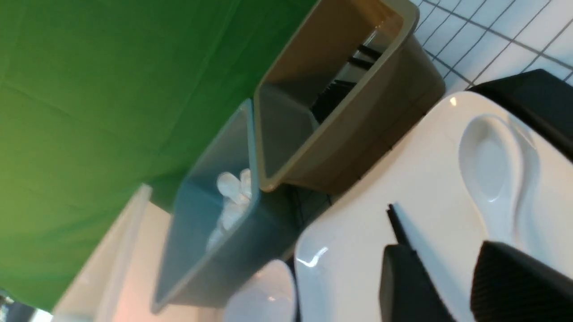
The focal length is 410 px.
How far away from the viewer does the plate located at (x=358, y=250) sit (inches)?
14.7 in
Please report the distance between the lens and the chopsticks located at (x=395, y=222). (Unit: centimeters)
35.0 cm
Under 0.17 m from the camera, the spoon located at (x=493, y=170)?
No
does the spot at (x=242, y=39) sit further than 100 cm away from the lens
No
